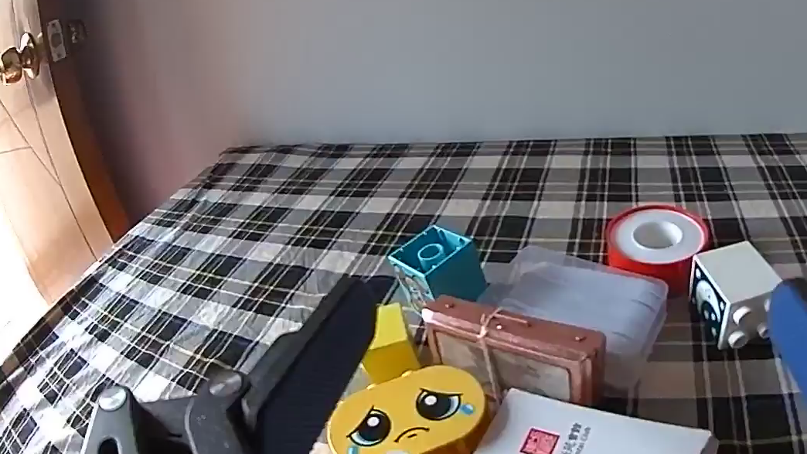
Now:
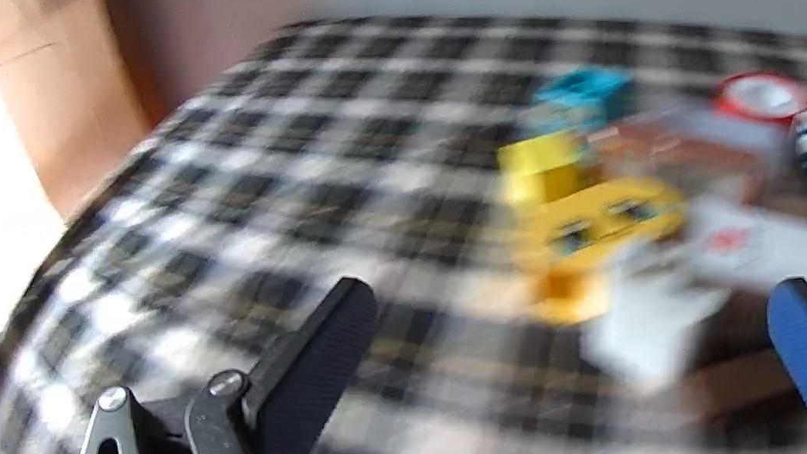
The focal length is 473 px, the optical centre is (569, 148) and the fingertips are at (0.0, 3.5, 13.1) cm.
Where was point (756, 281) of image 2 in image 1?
out of view
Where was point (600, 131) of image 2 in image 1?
[434, 306]
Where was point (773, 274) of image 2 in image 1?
out of view
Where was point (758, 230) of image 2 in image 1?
[577, 434]
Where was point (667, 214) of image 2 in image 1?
[461, 416]
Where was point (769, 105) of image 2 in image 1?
[663, 246]
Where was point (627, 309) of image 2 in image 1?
out of view
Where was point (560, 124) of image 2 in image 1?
[413, 289]
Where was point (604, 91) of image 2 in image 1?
[441, 259]
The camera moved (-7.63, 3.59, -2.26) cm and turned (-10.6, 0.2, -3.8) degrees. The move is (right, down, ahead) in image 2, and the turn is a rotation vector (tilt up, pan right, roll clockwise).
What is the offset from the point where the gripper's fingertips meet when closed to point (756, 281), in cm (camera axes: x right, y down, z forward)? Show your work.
Match in image 1: out of view, so can't triangulate
Estimated depth ≈ 16.1 cm
Right of the camera ≈ 6.9 cm
Down from the camera ≈ 4.9 cm
From the fingertips = (right, down, depth) − fingertips = (6.9, 4.9, 16.1) − (0.0, 3.5, 13.1) = (6.9, 1.4, 3.0) cm
Between the fingers? no
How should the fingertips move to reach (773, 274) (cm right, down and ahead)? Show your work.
Match in image 1: out of view, so can't triangulate
Estimated depth ≈ 16.3 cm
Right of the camera ≈ 7.7 cm
Down from the camera ≈ 4.8 cm
From the fingertips = (right, down, depth) − fingertips = (7.7, 4.8, 16.3) − (0.0, 3.5, 13.1) = (7.7, 1.3, 3.2) cm
Between the fingers? no
